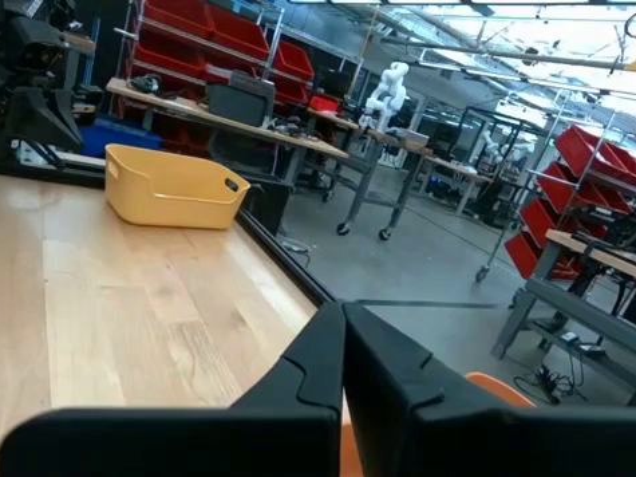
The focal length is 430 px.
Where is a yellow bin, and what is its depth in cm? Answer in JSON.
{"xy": [177, 185], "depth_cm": 74.4}
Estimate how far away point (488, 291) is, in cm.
383.3
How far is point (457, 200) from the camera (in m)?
6.301
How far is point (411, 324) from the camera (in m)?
2.734
